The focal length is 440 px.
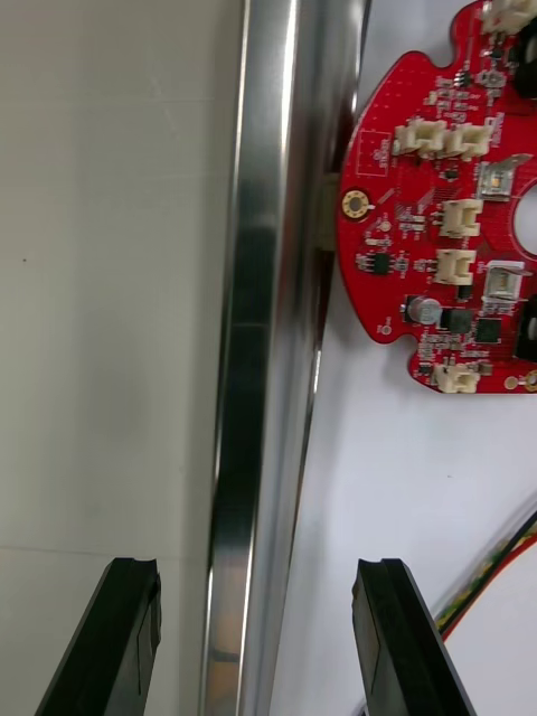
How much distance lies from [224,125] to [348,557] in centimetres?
13.0

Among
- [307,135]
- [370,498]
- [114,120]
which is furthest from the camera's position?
[370,498]

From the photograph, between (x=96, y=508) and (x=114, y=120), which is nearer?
(x=114, y=120)

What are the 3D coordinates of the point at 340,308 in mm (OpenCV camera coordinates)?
(22, -14, 121)

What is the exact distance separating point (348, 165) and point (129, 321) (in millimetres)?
70

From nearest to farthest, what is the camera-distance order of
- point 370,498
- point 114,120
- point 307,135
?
point 307,135, point 114,120, point 370,498

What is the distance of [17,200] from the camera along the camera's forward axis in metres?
0.116

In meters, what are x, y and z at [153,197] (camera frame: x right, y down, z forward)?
(-0.028, -0.042, 0.116)

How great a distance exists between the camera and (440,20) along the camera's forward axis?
0.104m

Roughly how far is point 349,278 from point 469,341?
36 millimetres

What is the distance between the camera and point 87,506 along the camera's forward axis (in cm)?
13.6

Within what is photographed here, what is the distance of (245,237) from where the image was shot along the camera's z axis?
89mm

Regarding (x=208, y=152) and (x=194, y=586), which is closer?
(x=208, y=152)

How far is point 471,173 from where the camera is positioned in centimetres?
10.3

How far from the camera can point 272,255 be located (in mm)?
89

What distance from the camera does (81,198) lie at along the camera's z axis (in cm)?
11.6

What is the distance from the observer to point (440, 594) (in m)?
0.141

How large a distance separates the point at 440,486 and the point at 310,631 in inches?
2.56

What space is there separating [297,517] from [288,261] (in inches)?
3.18

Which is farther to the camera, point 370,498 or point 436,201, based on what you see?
point 370,498

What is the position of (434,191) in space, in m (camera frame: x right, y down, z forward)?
(0.041, -0.039, 0.103)

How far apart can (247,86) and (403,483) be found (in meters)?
0.111

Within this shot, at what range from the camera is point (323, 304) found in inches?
4.72
